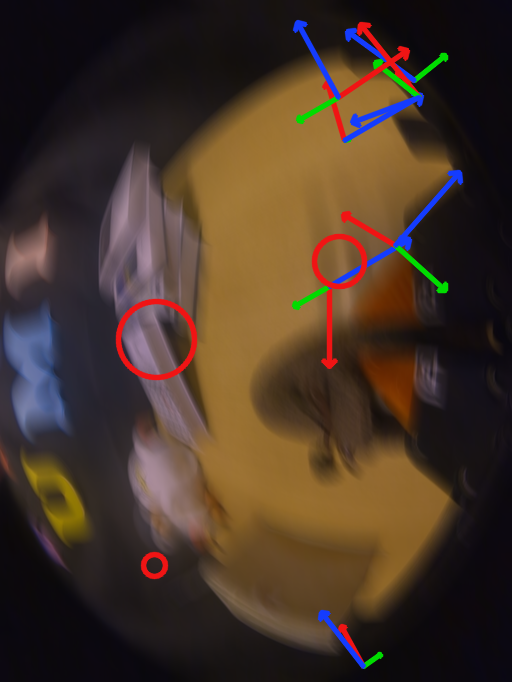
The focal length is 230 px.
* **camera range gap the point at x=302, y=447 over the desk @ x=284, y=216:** 4 cm
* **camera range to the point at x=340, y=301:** 21 cm
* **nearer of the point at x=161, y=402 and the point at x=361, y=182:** The point at x=361, y=182
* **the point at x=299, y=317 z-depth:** 25 cm
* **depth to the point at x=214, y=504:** 43 cm
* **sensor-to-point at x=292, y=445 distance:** 28 cm
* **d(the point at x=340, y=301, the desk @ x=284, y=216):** 12 cm
